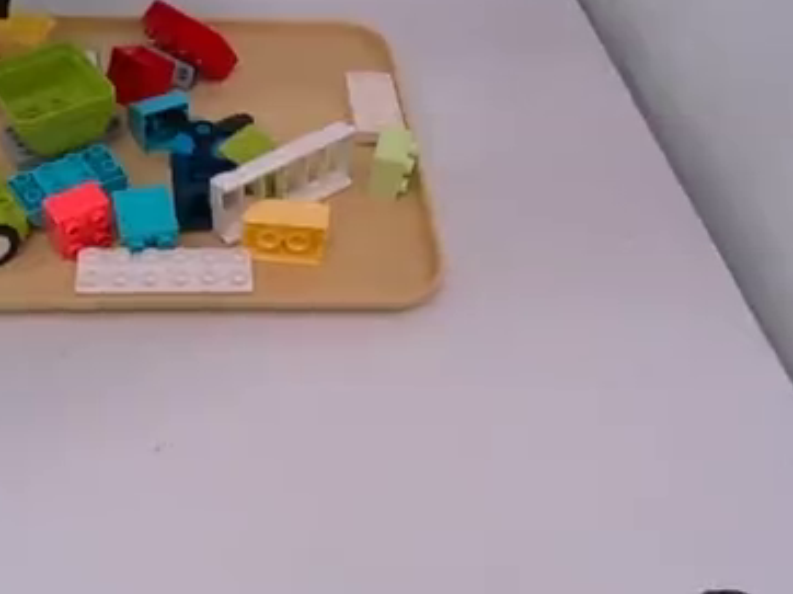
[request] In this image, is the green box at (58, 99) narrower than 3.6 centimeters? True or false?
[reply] false
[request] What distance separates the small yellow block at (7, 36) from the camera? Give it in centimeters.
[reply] 58 centimeters
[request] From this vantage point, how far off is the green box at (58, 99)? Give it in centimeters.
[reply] 53 centimeters
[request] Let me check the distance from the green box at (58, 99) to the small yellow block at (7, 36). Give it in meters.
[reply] 0.09 meters
